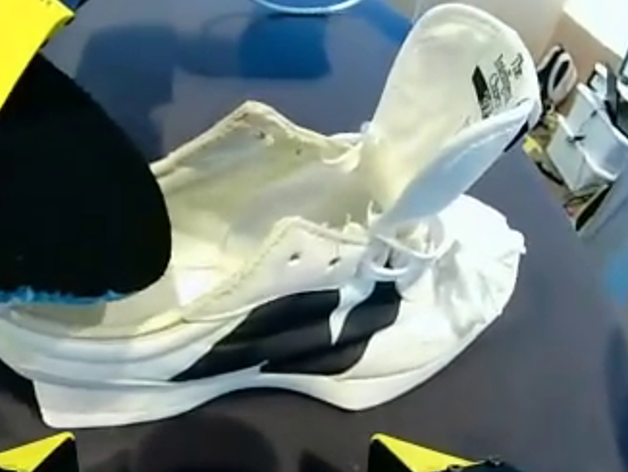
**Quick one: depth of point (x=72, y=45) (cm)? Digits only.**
37.0

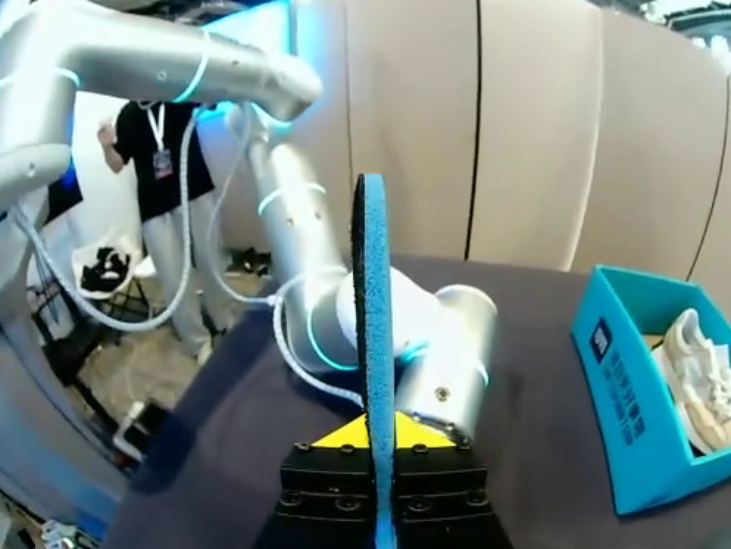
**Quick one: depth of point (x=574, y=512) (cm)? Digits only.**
21.7

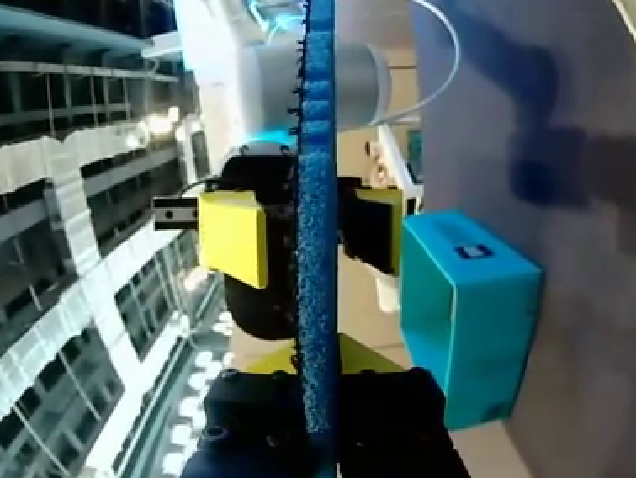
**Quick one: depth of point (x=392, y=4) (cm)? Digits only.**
183.2

